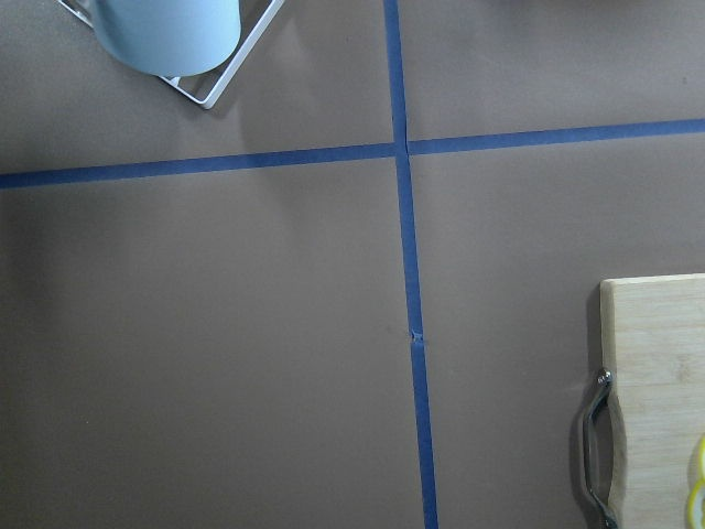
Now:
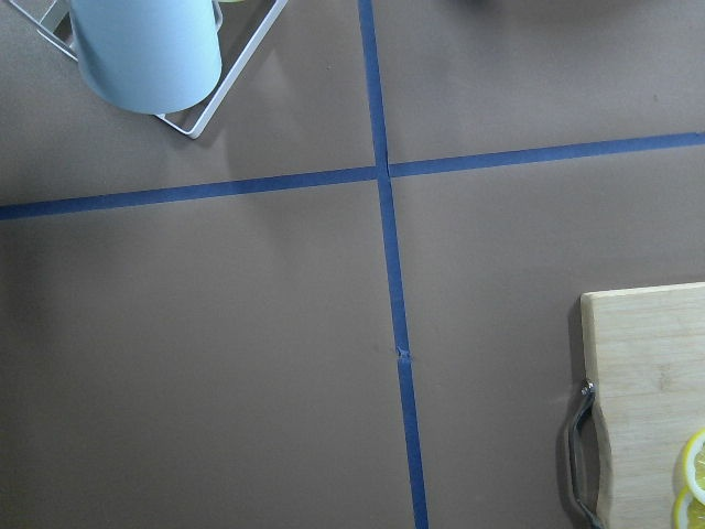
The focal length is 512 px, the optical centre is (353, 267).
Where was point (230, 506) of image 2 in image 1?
[236, 487]
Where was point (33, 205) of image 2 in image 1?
[39, 173]
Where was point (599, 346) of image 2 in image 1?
[619, 334]
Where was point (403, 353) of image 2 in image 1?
[417, 336]
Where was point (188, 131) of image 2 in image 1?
[202, 101]
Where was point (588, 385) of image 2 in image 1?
[605, 373]
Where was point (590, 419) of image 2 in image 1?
[606, 408]
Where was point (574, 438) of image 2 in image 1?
[588, 427]
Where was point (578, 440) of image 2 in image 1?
[593, 429]
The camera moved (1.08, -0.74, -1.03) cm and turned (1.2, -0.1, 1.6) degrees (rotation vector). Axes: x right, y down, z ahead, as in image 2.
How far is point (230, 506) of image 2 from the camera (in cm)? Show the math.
In image 1: (236, 487)
Lens distortion: small
Corrected for the turn = (236, 487) rotated by (-1.2, 0.1, -1.6) degrees = (242, 503)
Shift in x = 242 - 230 = 12 px
Pixels from centre = 242 - 353 = -111 px
Depth = (focal length · move right - pixels from centre · move ahead) / shift = (512 · 1.08 - (-111) · (-1.03)) / 12 = (552.96 - 114.33) / 12 = 438.63 / 12 = 36.6 cm
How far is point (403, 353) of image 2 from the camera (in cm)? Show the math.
In image 1: (417, 336)
Lens distortion: small
Corrected for the turn = (417, 336) rotated by (-1.2, 0.1, -1.6) degrees = (420, 345)
Shift in x = 420 - 403 = 17 px
Pixels from centre = 420 - 353 = 67 px
Depth = (focal length · move right - pixels from centre · move ahead) / shift = (512 · 1.08 - 67 · (-1.03)) / 17 = (552.96 - (-69.01)) / 17 = 621.97 / 17 = 36.6 cm
